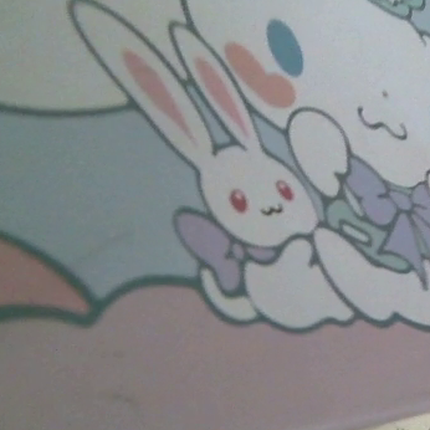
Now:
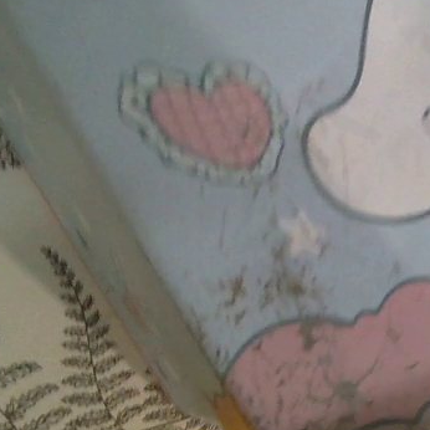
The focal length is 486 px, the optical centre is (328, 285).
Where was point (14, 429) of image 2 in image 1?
out of view
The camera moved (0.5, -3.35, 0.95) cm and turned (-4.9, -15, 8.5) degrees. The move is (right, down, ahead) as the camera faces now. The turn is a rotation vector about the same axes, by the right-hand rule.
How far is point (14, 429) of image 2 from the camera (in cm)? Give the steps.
In image 1: out of view, so can't triangulate
Estimated depth ≈ 10.5 cm
